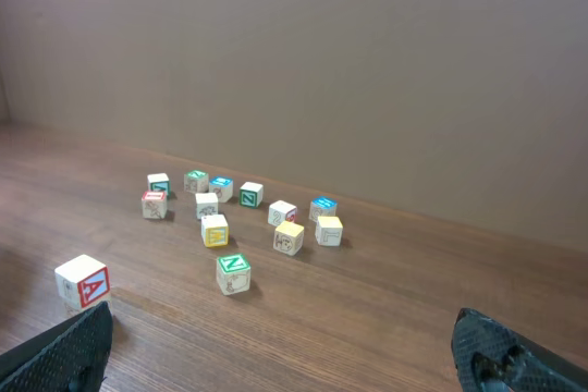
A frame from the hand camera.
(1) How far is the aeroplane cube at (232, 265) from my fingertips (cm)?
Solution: about 29.2 cm
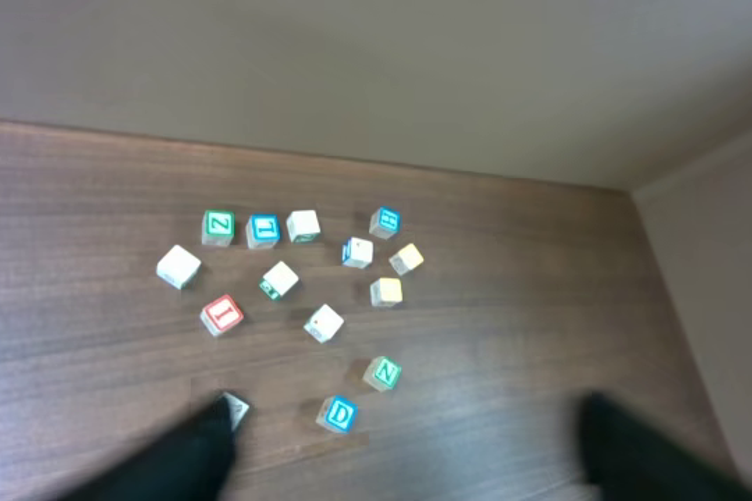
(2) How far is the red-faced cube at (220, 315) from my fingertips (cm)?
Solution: about 42.7 cm
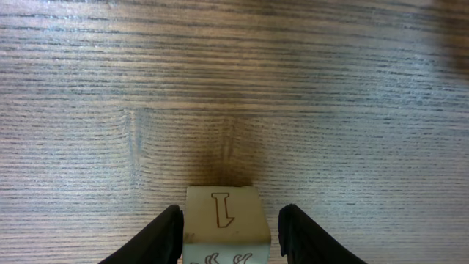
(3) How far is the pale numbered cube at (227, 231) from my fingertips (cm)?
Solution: about 1.2 cm
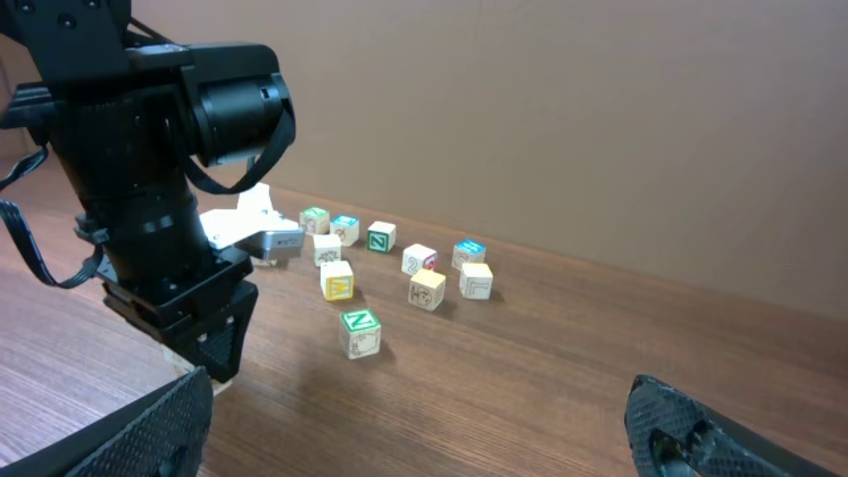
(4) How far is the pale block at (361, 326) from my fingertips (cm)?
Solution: about 28.6 cm
